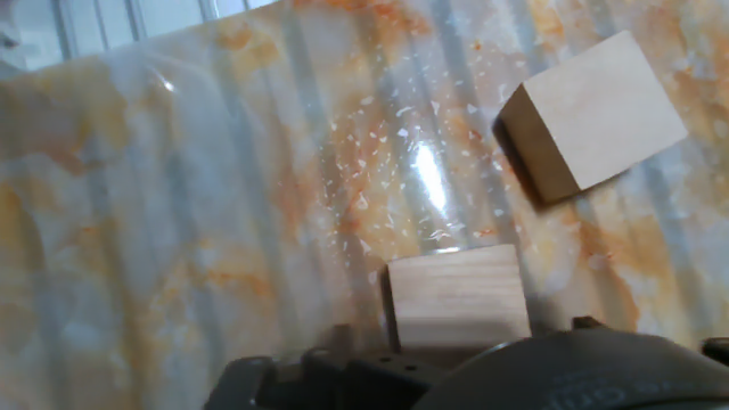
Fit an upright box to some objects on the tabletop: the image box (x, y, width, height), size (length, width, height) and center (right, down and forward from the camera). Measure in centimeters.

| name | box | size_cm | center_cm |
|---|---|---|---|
| wooden cube | [500, 31, 188, 171] | [5.9, 5.8, 6.2] | [11.2, -4.1, 27.1] |

